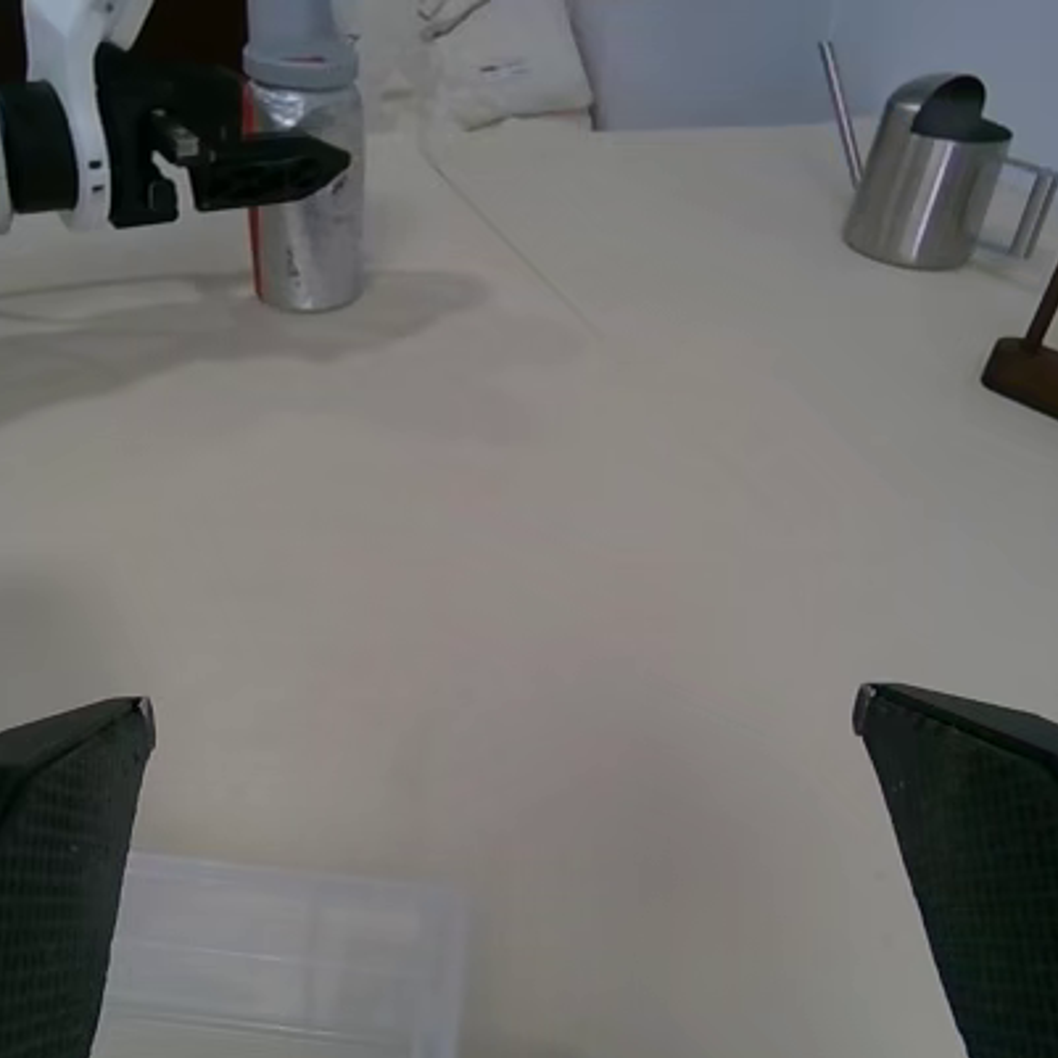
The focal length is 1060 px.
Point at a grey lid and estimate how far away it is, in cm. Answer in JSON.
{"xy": [299, 51], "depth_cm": 45.1}
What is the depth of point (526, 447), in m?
0.43
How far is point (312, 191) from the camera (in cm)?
45.8
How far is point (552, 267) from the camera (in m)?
0.57
